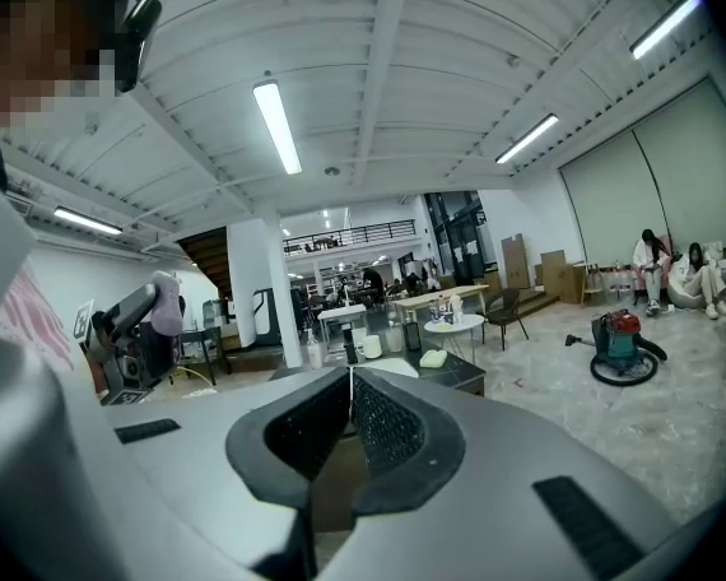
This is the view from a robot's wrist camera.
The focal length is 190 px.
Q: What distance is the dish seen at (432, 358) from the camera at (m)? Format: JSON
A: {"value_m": 0.74}
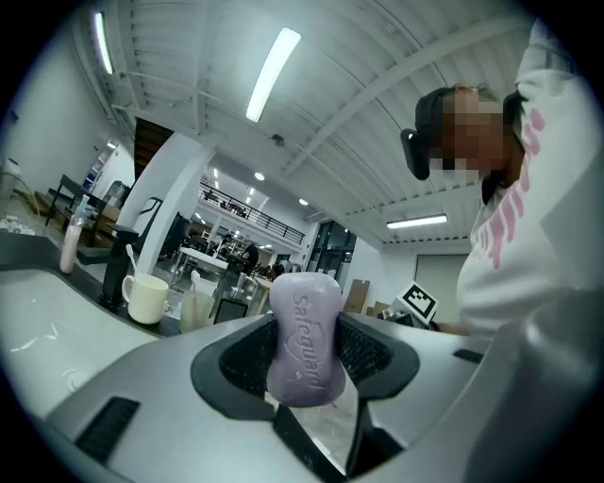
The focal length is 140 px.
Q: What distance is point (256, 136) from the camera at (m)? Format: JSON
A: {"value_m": 2.03}
